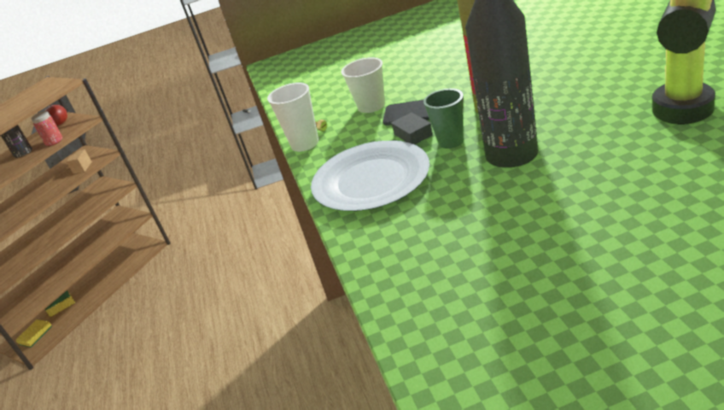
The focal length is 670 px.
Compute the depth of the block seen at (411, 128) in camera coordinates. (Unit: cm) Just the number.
121.1
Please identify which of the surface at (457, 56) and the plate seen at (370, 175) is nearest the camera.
plate seen at (370, 175)
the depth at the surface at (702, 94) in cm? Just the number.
106.2
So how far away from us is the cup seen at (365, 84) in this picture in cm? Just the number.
131.4
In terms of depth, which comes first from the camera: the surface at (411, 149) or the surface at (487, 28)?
surface at (487, 28)
